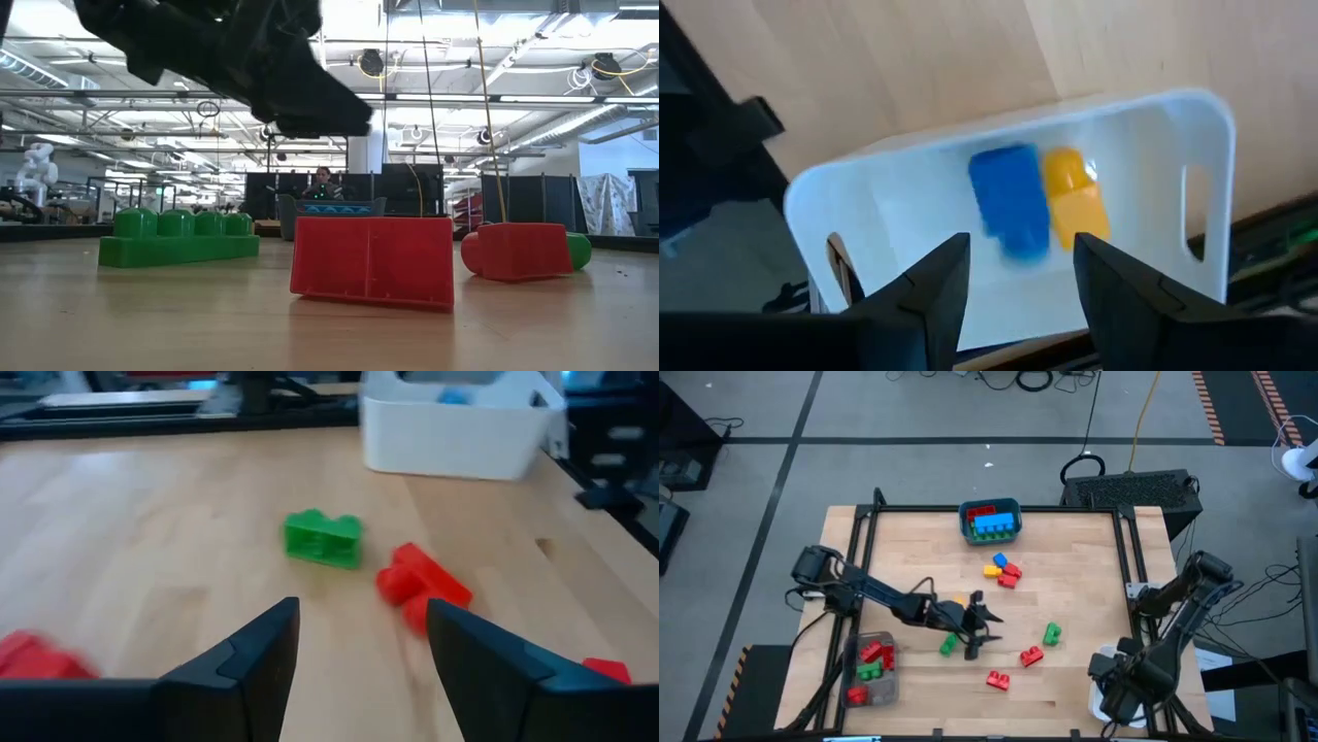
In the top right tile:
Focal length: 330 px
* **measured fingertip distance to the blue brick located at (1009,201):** 3 inches
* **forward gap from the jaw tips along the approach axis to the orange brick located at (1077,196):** 4 inches
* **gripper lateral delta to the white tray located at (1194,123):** 3 inches to the right
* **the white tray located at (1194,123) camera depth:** 6 inches
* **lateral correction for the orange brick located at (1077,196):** Right
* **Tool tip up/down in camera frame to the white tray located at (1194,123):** Up
